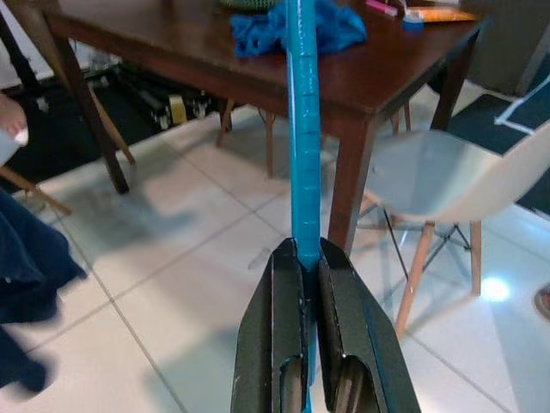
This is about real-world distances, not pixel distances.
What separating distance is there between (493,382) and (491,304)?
22.7 centimetres

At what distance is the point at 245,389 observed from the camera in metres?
0.062

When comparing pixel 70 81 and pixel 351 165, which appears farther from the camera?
pixel 70 81

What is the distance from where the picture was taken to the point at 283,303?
0.245 ft

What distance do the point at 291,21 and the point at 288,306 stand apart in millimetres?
80

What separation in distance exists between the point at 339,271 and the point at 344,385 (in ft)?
0.084

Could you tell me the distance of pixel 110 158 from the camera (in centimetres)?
131.7

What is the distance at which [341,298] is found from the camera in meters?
0.076

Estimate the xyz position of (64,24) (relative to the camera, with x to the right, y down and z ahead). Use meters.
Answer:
(-0.526, -0.438, 0.854)

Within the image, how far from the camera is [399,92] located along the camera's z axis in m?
0.520

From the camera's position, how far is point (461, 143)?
899 mm

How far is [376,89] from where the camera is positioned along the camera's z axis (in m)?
0.519

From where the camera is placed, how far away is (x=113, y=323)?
0.954 meters

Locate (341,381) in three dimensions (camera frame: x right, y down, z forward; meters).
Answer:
(0.013, 0.035, 0.068)

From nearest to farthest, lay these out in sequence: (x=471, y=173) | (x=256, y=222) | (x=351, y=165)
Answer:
(x=351, y=165) < (x=471, y=173) < (x=256, y=222)

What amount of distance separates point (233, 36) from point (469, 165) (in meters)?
0.623

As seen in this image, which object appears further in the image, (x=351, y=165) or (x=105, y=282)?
(x=105, y=282)

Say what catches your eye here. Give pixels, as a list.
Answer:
- blue hanger (302, 129)
